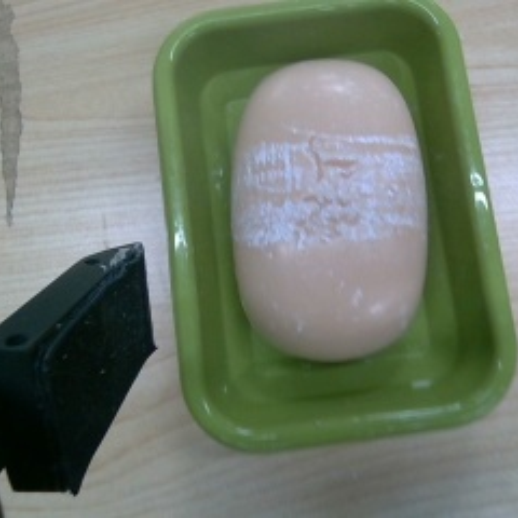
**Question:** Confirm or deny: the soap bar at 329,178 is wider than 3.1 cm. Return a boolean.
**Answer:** true

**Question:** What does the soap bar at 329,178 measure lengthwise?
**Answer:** Around 8.7 cm long.

